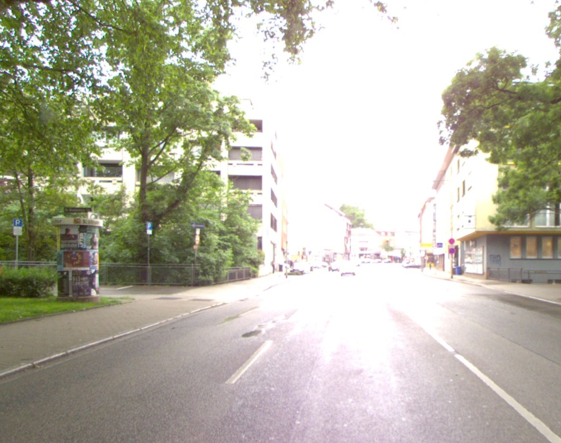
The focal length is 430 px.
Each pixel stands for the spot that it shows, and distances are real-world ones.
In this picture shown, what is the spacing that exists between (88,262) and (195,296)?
6.03 m

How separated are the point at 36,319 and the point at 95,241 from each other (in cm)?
421

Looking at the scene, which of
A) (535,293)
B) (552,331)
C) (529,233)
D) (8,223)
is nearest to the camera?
(552,331)

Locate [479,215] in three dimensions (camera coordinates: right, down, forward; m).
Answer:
(15.55, -0.50, 31.72)

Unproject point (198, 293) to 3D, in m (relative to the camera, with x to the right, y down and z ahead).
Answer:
(-3.87, 3.63, 21.98)

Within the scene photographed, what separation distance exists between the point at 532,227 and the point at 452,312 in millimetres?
23233

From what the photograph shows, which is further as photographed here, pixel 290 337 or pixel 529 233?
pixel 529 233

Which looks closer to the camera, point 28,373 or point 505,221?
point 28,373

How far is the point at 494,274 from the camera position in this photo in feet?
105

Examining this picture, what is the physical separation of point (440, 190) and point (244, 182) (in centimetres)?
4010

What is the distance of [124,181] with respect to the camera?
42.3 meters

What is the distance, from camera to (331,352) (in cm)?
764

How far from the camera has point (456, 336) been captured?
863 centimetres

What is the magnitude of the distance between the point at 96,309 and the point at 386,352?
34.1 feet

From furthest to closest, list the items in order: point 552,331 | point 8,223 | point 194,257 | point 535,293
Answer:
1. point 8,223
2. point 194,257
3. point 535,293
4. point 552,331

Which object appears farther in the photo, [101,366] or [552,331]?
[552,331]

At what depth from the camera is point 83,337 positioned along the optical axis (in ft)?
32.3

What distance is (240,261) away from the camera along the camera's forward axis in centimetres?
3415

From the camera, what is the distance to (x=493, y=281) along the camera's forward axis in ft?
94.5

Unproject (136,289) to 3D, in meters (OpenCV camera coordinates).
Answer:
(-7.09, 3.57, 23.12)

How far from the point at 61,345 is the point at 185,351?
8.57 ft

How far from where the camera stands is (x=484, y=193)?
31783 mm

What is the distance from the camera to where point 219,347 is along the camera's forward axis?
858 centimetres
